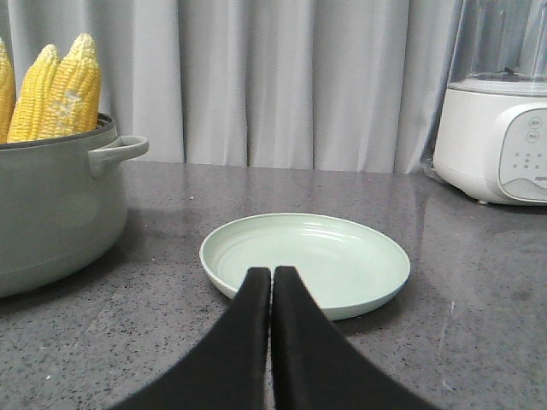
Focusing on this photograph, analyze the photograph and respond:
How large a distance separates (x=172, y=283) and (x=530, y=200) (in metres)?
0.504

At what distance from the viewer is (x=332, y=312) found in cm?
31.7

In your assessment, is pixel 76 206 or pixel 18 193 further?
pixel 76 206

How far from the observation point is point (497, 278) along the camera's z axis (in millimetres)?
427

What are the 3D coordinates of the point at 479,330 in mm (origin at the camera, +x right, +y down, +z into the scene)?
(164, 110, 343)

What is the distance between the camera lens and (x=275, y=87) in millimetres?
783

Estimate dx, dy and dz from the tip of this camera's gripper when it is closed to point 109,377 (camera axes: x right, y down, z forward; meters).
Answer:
(-0.107, 0.090, 0.159)

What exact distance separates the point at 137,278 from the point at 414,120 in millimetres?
586

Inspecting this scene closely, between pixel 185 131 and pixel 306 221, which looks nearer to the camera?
pixel 306 221

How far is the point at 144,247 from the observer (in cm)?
46.2

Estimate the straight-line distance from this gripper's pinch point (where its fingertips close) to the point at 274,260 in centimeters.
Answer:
30.8

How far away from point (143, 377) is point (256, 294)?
8.74 inches

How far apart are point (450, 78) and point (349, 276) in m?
0.494

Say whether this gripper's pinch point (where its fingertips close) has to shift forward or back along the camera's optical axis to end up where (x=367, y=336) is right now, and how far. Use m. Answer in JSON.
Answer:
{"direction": "forward", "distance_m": 0.208}

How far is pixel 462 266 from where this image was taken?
1.472ft

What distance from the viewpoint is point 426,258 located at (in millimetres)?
463

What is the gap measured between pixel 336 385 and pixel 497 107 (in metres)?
0.612

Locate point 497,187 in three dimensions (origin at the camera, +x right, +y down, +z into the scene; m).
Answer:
(0.313, -0.008, 0.601)

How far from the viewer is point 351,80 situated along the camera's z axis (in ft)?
2.530

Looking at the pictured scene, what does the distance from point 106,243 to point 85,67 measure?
0.570 feet

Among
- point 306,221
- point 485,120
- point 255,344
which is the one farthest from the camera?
point 485,120

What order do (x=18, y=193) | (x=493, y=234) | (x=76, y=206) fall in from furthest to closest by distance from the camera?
(x=493, y=234)
(x=76, y=206)
(x=18, y=193)

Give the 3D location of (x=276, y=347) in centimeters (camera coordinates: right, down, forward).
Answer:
(0.0, 3.5, 9.5)

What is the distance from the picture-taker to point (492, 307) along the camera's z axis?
377 mm

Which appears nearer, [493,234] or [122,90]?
[493,234]

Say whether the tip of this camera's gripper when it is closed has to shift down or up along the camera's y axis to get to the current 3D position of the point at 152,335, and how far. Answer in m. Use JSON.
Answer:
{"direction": "down", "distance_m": 0.077}

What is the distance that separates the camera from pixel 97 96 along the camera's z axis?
1.418 feet
